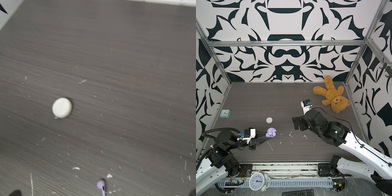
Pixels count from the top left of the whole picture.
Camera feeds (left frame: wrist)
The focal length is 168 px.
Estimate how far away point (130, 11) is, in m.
0.56
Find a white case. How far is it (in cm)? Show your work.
Position in the image: (62, 108)
Opposite edges: (51, 107), (73, 107)
Apparent size = 73 - 51 = 22 px
Physical size ≈ 5.3 cm
Depth = focal length · physical size / apparent size = 168 · 5.3 / 22 = 40.5 cm
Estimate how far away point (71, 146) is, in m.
0.39
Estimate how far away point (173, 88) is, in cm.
40.7
